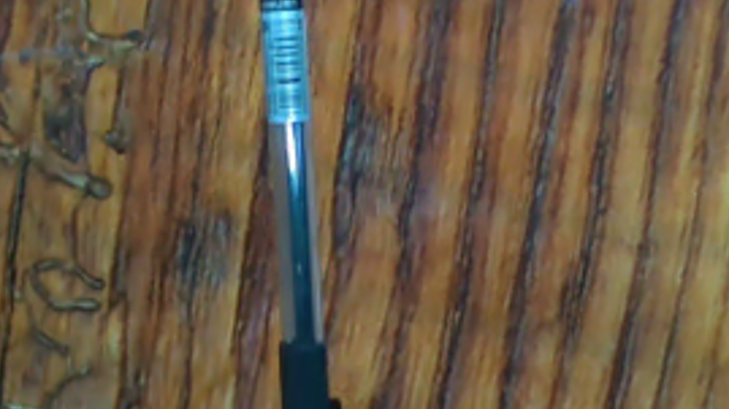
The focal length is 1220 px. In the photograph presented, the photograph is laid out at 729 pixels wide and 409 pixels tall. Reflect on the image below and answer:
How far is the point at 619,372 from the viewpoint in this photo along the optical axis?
0.402 m

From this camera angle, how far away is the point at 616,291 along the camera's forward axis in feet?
1.296

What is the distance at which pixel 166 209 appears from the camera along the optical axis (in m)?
0.404

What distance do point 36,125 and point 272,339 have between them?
106 millimetres

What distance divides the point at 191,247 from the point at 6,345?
0.076 m

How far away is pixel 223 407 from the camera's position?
1.375ft

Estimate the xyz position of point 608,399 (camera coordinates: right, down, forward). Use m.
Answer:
(0.080, 0.064, 0.405)

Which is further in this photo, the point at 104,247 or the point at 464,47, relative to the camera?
the point at 104,247

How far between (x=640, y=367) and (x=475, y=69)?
111 mm

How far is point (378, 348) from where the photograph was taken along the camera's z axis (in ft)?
1.339

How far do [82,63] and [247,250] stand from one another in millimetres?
81

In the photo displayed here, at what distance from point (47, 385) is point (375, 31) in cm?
16.8

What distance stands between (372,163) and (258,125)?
0.039 metres

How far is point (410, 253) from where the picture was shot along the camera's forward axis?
399 millimetres

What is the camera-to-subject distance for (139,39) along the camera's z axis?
392 mm

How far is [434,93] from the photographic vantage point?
386 millimetres

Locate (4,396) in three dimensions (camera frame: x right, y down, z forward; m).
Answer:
(-0.126, 0.067, 0.426)

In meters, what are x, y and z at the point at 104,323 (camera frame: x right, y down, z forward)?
(-0.089, 0.041, 0.416)

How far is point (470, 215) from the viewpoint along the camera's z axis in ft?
1.294
